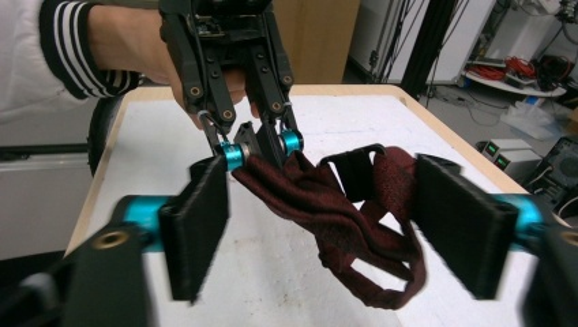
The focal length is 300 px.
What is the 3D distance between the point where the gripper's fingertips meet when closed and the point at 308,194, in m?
0.006

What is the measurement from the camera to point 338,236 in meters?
0.121

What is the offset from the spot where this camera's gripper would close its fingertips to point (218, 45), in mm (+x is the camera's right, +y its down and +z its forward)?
(-52, -79, 70)

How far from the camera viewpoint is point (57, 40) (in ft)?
0.766

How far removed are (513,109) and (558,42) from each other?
3.393ft

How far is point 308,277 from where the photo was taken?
0.896 ft

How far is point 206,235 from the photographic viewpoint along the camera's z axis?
0.087 m

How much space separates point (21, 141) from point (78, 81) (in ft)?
5.641

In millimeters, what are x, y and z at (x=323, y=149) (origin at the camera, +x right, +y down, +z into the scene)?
(51, -20, 441)

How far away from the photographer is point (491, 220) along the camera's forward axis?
66 mm

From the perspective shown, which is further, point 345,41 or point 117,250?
point 345,41

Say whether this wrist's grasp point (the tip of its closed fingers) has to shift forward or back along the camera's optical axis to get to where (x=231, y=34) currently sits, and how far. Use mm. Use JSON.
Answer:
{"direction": "forward", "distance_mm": 67}

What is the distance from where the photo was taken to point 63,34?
0.761ft

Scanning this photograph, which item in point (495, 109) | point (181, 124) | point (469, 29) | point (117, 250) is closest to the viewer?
point (117, 250)

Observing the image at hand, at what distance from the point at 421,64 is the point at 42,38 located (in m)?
1.351

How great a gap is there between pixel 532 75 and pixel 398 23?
194.2cm

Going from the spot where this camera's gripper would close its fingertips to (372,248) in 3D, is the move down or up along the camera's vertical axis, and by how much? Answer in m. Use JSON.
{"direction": "down", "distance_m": 0.021}

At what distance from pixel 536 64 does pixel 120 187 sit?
3395 mm

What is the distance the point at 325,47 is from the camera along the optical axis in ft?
6.261

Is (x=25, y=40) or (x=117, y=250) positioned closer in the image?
(x=117, y=250)

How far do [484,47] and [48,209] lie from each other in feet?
10.890

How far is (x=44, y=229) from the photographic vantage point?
1149 millimetres

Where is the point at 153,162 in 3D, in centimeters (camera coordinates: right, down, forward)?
(-17.3, 0.0, 37.8)

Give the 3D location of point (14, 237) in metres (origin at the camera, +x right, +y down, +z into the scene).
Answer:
(-1.033, 0.281, 1.107)

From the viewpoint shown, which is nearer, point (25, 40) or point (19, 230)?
point (25, 40)

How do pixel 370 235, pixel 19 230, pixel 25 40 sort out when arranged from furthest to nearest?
pixel 19 230 > pixel 25 40 > pixel 370 235

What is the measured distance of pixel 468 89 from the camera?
2.541 m
